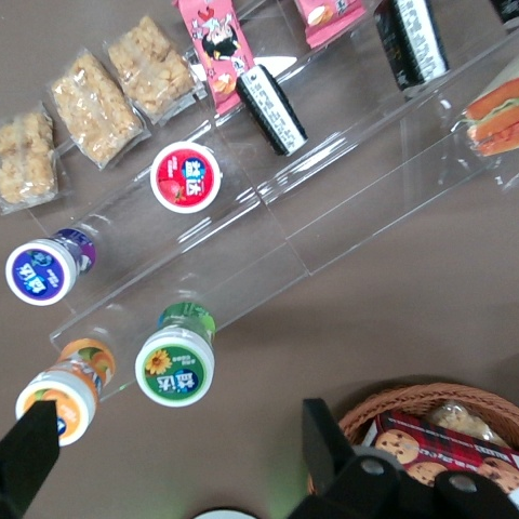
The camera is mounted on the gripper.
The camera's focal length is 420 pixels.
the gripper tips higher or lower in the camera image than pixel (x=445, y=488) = higher
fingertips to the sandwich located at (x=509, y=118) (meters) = 0.297
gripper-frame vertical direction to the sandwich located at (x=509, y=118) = up
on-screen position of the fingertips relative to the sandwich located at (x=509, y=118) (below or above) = below
